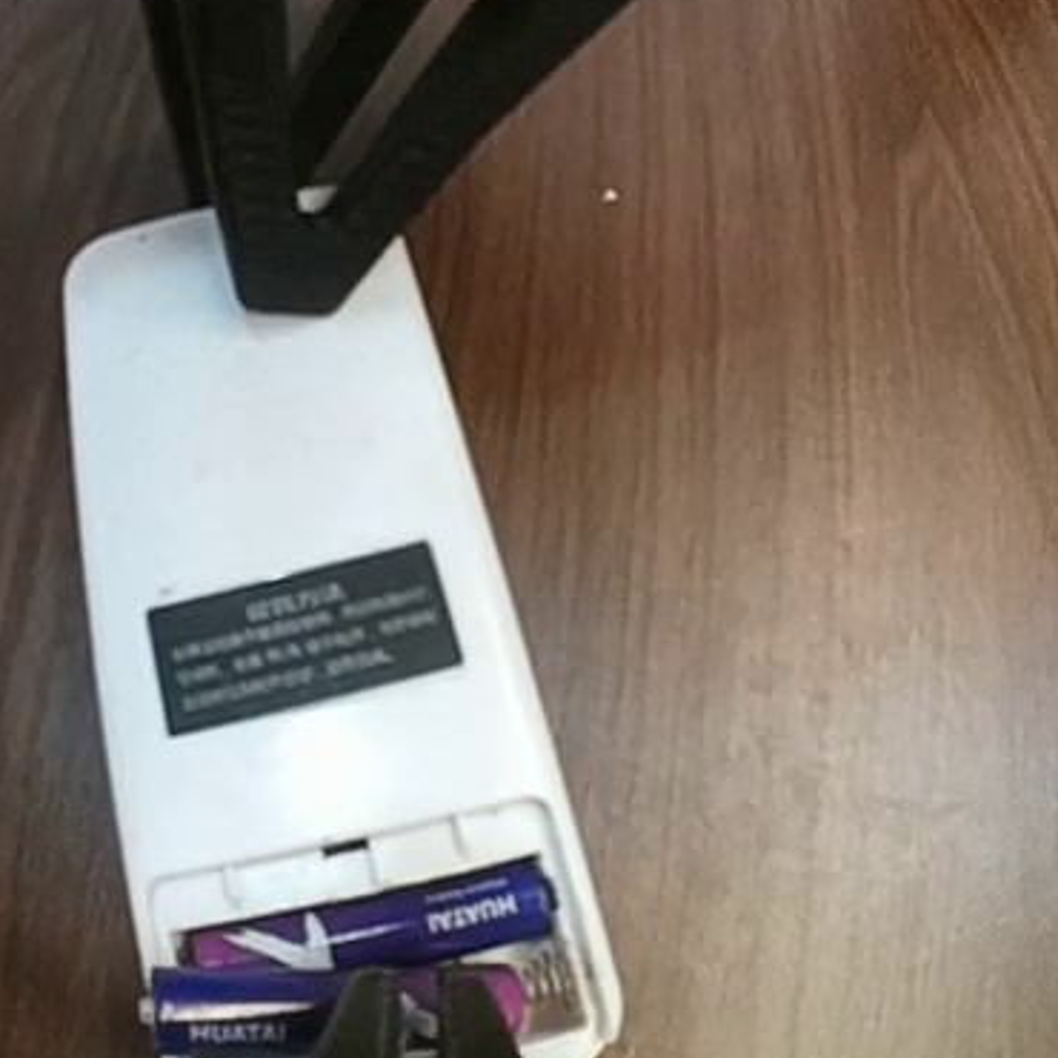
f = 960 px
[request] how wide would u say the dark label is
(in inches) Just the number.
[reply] 0.6
